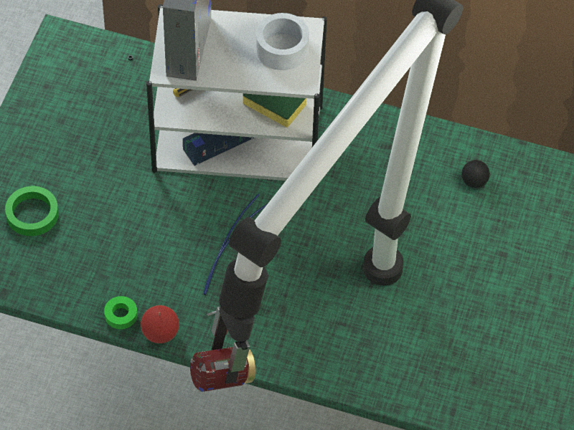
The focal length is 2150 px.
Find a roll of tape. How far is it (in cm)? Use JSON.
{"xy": [285, 27], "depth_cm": 415.5}
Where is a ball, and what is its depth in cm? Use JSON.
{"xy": [476, 173], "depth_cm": 429.1}
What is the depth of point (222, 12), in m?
4.20
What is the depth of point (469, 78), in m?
4.82
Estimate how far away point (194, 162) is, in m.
4.33
